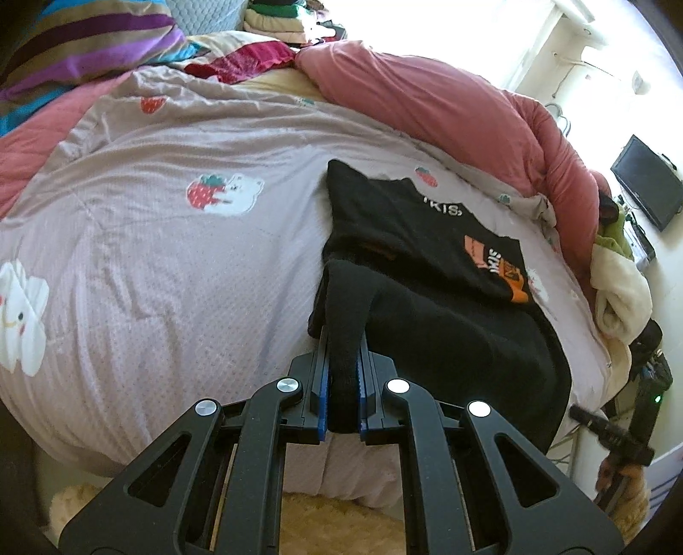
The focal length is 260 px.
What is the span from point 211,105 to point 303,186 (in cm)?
25.4

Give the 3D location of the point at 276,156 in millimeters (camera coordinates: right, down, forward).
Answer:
(-99, -178, 369)

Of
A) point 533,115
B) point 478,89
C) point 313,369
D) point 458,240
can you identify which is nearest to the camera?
point 313,369

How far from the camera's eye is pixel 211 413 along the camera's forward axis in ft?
0.203

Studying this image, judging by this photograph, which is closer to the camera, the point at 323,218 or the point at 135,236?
the point at 135,236

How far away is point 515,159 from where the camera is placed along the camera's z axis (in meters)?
0.564

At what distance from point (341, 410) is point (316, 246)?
19.9 cm

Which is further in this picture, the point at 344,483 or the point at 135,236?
the point at 135,236

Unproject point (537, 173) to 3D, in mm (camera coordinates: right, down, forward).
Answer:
(610, -309, 608)

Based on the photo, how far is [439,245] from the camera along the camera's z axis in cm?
33.7

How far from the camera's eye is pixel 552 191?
1.936 feet

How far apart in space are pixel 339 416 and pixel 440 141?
67.1 cm

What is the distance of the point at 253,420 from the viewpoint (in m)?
0.061

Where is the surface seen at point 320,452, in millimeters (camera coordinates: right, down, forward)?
(-15, 130, 157)

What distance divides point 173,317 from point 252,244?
105 millimetres

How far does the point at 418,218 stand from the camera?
1.232ft

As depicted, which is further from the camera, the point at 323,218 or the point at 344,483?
the point at 323,218

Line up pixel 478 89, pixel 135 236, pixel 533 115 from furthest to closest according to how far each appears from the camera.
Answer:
pixel 533 115
pixel 478 89
pixel 135 236

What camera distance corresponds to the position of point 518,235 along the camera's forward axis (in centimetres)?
54.7

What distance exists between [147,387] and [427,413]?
173 mm

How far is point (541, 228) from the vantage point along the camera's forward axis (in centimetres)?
65.7

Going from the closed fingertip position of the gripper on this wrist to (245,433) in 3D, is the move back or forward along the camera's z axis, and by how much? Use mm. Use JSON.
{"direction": "back", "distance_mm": 75}

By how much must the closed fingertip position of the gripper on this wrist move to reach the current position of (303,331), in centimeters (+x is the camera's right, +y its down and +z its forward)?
(-2.9, 1.1, 7.2)

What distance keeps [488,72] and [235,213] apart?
3259mm

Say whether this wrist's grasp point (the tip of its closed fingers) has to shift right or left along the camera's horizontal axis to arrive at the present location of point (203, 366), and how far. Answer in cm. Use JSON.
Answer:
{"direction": "left", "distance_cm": 9.5}

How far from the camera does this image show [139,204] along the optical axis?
0.223 m

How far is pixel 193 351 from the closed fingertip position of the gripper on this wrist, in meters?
0.110
